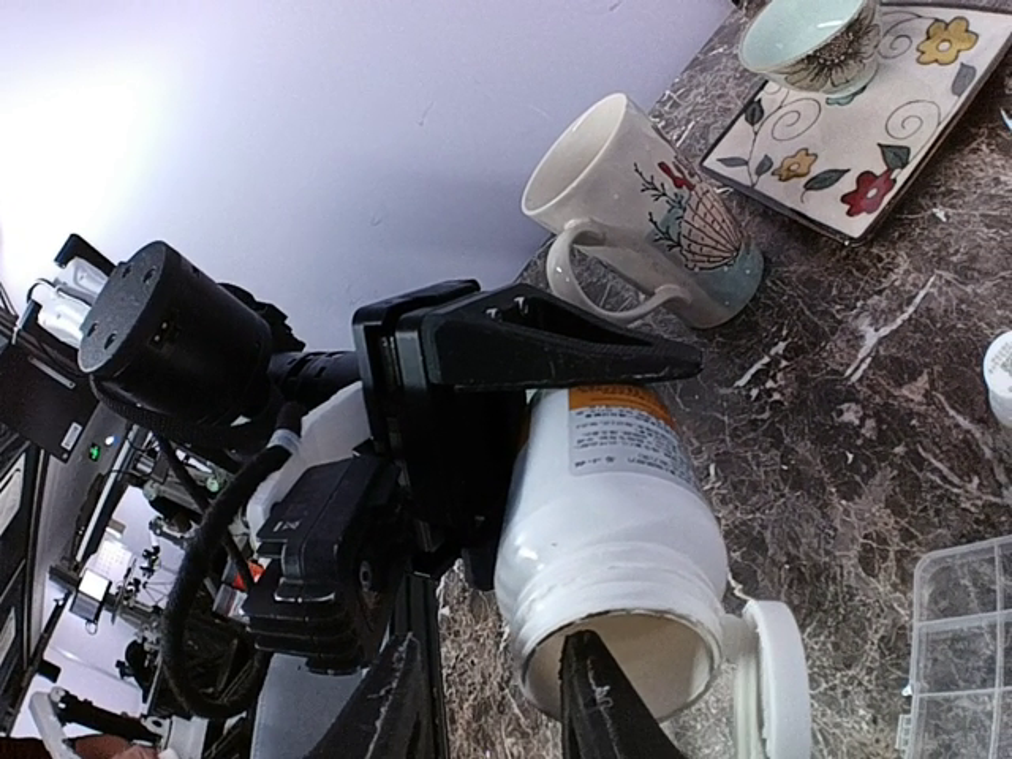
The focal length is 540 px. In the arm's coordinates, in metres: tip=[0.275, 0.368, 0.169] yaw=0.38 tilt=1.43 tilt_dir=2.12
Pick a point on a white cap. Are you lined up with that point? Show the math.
White cap: at (764, 644)
Spot straight below the gripper: (816, 720)
Error right in the image ≈ 0.043 m (measured in the arm's xy plane; from this camera angle, the point appears left of the landing spot)
Error up in the image ≈ -0.010 m (measured in the arm's xy plane; from this camera angle, the point appears above the landing spot)
Image right, in the arm's axes = (cos(yaw), sin(yaw)) = (cos(0.38), sin(0.38)) = (0.929, 0.371)
Image up, in the arm's axes = (-sin(yaw), cos(yaw)) = (-0.371, 0.929)
Move = error right · image right + error up · image up = 0.043 · (0.929, 0.371) + (-0.010) · (-0.371, 0.929) = (0.044, 0.007) m
Target = tip + move = (0.275, 0.368) + (0.044, 0.007) = (0.319, 0.375) m
Distance to move = √(0.044² + 0.007²) = 0.045 m
Lined up (within 0.02 m)? 0.045 ≥ 0.02, so no
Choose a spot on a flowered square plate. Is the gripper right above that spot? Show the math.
Flowered square plate: at (824, 158)
Spot straight below the gripper: (816, 720)
Error right in the image ≈ 0.163 m
Error up in the image ≈ 0.276 m
Image right, in the arm's axes = (cos(yaw), sin(yaw)) = (cos(0.38), sin(0.38)) = (0.929, 0.371)
Image up, in the arm's axes = (-sin(yaw), cos(yaw)) = (-0.371, 0.929)
Move = error right · image right + error up · image up = 0.163 · (0.929, 0.371) + 0.276 · (-0.371, 0.929) = (0.049, 0.317) m
Target = tip + move = (0.275, 0.368) + (0.049, 0.317) = (0.324, 0.685) m
Distance to move = √(0.049² + 0.317²) = 0.321 m
Lined up (within 0.02 m)? 0.321 ≥ 0.02, so no
